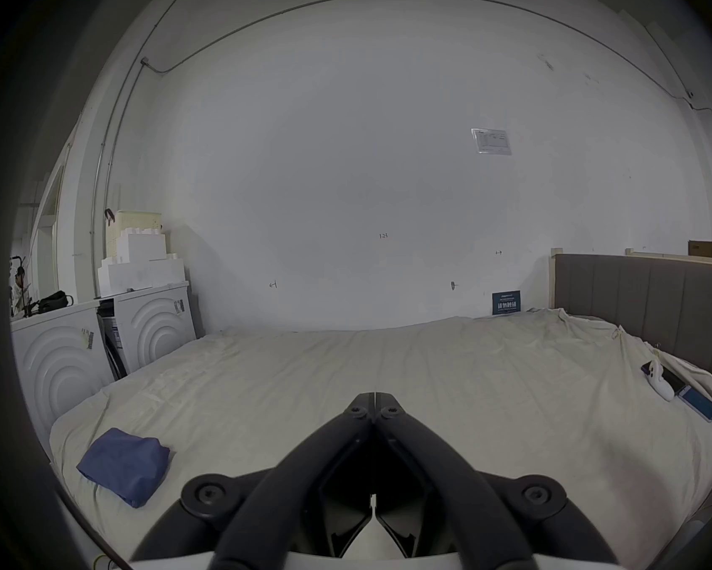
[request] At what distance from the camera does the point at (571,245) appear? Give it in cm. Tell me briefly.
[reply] Around 100.3cm.
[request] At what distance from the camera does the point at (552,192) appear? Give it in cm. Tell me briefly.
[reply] Around 99.0cm.
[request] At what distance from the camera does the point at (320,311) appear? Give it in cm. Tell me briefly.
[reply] Around 127.9cm.
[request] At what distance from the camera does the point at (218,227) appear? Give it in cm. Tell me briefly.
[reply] Around 133.1cm.
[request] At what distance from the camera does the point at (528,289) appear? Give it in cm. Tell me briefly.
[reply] Around 108.4cm.
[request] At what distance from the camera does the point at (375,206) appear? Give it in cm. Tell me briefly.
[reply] Around 117.1cm.
